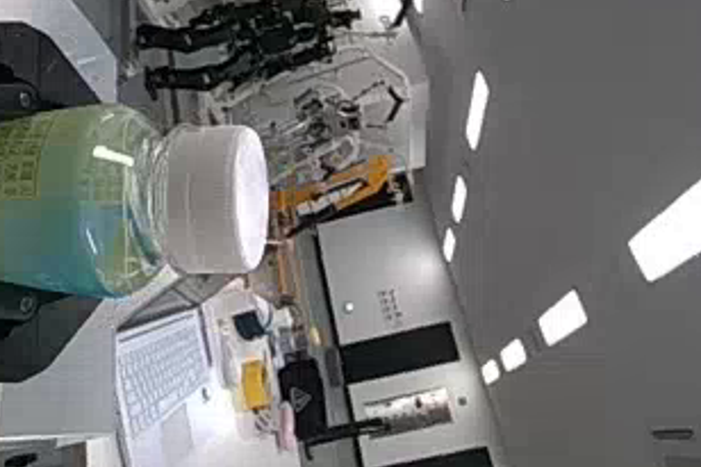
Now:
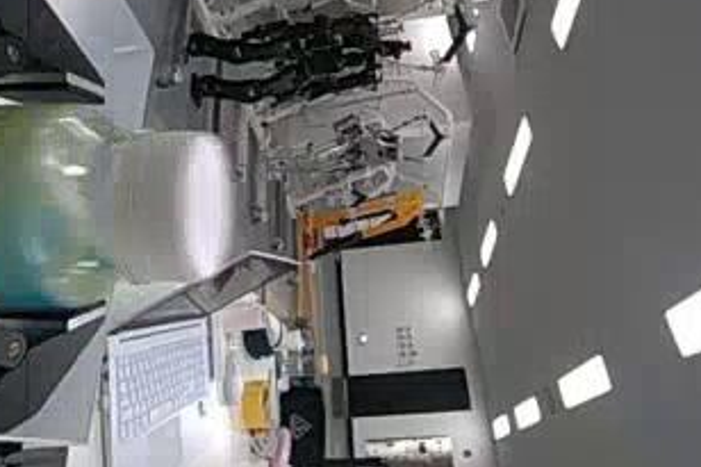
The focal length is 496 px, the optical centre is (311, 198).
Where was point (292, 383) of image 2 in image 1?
[287, 359]
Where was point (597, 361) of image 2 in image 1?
[572, 296]
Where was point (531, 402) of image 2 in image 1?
[515, 344]
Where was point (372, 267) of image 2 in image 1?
[349, 237]
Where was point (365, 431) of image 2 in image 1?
[362, 395]
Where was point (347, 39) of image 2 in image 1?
[296, 15]
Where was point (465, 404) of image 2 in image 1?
[454, 355]
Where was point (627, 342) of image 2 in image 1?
[596, 275]
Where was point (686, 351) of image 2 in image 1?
[650, 276]
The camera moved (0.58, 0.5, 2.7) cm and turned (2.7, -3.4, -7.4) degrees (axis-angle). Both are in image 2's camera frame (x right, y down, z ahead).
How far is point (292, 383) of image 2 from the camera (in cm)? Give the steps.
Match in image 1: (287, 359)
Lens distortion: small
With the camera's turn undone = (287, 359) rotated by (-2.7, 3.4, 7.4) degrees = (294, 382)
Shift in x = 294 - 292 = 2 px, too small to triangulate
Depth ~ 171.8 cm
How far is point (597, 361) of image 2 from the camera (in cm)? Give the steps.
Match in image 1: (572, 296)
Lens distortion: small
With the camera's turn undone = (572, 296) rotated by (-2.7, 3.4, 7.4) degrees = (597, 361)
Shift in x = 597 - 597 = 0 px, too small to triangulate
Depth ~ 400.9 cm
